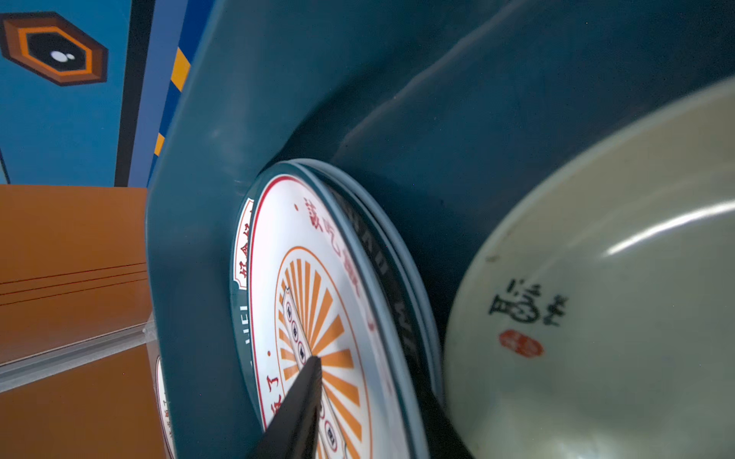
TCP to the orange-sunburst plate at (317, 298) along tool axis = 3.8 centimetres.
measured fingertip distance to the cream plate at (617, 317) = 7.9 centimetres.
the orange-sunburst plate at (317, 298) horizontal offset from tool tip = 1.9 centimetres to the left.
